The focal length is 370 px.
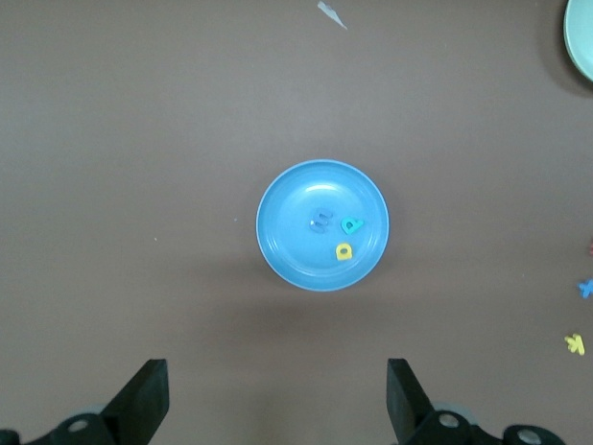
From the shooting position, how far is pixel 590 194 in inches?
22.08

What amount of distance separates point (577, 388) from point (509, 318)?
0.171 meters

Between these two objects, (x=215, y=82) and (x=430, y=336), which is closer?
(x=215, y=82)

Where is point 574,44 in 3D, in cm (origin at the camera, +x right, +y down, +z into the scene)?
(39.9, -25.5, 52.6)

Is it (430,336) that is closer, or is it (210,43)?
(210,43)

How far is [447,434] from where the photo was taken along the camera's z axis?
9.7 centimetres

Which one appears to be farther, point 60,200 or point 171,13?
point 60,200

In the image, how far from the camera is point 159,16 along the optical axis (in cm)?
54.4

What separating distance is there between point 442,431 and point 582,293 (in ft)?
2.100

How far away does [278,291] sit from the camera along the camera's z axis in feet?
1.941

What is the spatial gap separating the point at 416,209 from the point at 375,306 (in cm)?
16.6

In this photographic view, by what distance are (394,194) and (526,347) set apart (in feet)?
1.101

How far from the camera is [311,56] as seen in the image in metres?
0.546

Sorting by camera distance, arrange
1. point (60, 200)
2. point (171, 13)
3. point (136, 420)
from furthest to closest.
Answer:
point (60, 200) > point (171, 13) > point (136, 420)

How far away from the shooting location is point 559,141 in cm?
55.2

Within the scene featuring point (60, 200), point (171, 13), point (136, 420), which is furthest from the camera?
point (60, 200)

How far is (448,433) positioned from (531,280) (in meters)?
0.587

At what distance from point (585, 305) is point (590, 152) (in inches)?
9.56

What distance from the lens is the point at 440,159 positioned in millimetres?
560

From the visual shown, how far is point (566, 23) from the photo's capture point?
0.517 m

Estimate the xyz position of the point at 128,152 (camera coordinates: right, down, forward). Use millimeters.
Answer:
(-257, -106, 570)

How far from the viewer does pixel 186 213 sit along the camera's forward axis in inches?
22.81

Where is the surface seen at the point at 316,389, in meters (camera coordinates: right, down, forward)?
(0.033, 0.278, 0.611)
